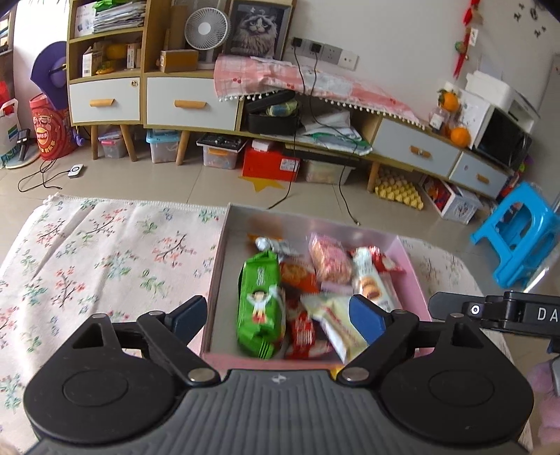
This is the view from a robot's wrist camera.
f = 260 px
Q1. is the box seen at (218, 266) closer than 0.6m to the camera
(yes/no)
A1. Yes.

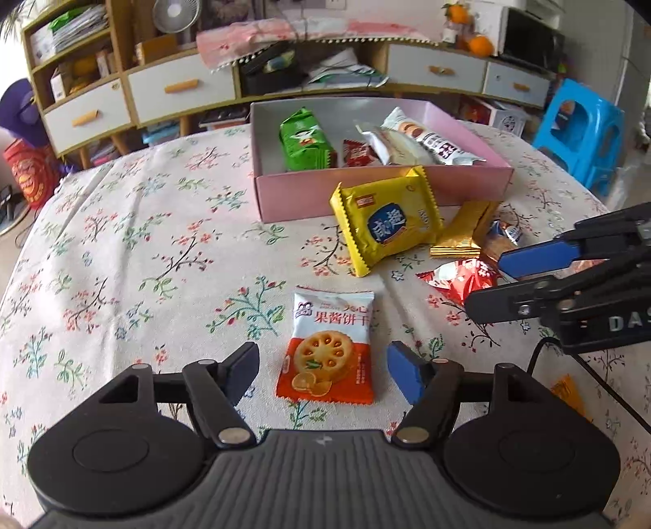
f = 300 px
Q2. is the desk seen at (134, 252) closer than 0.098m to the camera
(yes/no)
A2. No.

